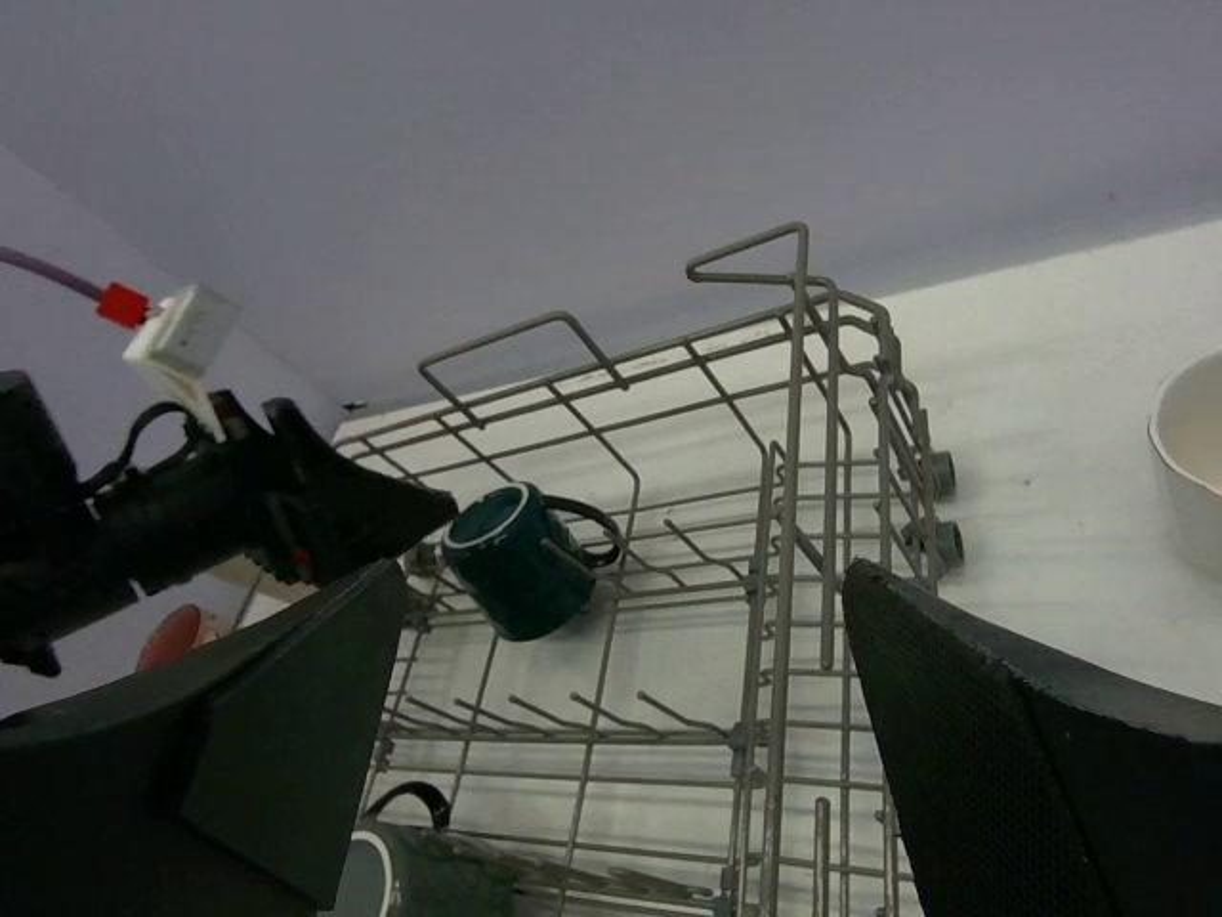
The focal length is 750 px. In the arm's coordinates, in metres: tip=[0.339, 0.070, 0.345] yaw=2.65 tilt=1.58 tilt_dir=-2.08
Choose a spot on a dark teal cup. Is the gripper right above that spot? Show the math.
Dark teal cup: at (520, 562)
Going straight down, the gripper lands at: (981, 880)
Offset right in the image ~ -0.220 m
Offset up in the image ~ 0.202 m
Image right, in the arm's axes = (cos(yaw), sin(yaw)) = (cos(2.65), sin(2.65)) = (-0.882, 0.472)
Image up, in the arm's axes = (-sin(yaw), cos(yaw)) = (-0.472, -0.882)
Move = offset right * image right + offset up * image up = -0.220 * (-0.882, 0.472) + 0.202 * (-0.472, -0.882) = (0.099, -0.282) m
New position = tip + move = (0.339, 0.070) + (0.099, -0.282) = (0.438, -0.212) m
Length of the move = sqrt(0.099**2 + (-0.282)**2) = 0.299 m
Lined up (within 0.02 m)? 0.299 >= 0.02, so no
